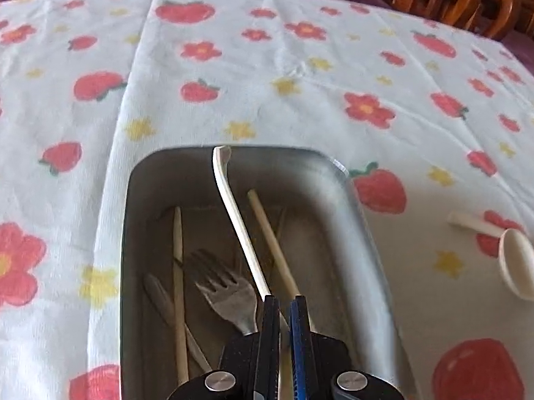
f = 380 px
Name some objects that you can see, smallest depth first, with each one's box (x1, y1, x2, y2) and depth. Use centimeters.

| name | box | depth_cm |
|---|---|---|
| wooden chopstick | [172, 207, 189, 385] | 17.7 |
| metal fork | [184, 249, 258, 335] | 19.1 |
| wooden chopstick | [247, 189, 315, 332] | 21.7 |

